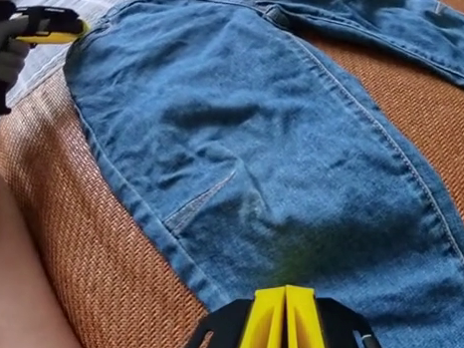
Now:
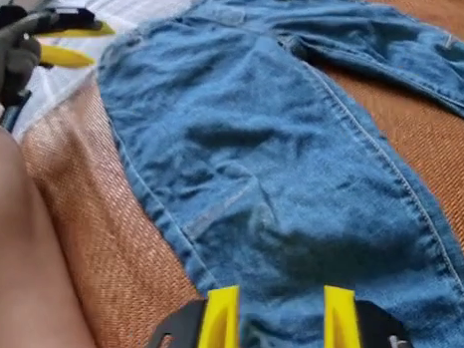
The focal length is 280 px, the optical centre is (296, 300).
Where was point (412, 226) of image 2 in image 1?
[414, 205]
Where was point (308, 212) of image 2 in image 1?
[301, 196]
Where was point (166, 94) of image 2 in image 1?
[137, 74]
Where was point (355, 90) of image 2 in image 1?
[343, 58]
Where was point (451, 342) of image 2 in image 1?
[459, 325]
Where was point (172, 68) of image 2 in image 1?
[143, 47]
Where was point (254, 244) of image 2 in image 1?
[245, 235]
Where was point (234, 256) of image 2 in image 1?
[224, 249]
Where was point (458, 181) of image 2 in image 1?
[457, 154]
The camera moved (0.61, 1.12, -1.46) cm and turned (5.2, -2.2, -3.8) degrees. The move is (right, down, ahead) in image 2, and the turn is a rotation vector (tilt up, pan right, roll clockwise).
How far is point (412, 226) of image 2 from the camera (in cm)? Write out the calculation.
Same point in image 1: (414, 205)
Lens distortion: too large to triangulate
Estimated depth ~ 20.1 cm
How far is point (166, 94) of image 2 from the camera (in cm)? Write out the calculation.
Same point in image 1: (137, 74)
Lens distortion: too large to triangulate
Estimated depth ~ 25.6 cm
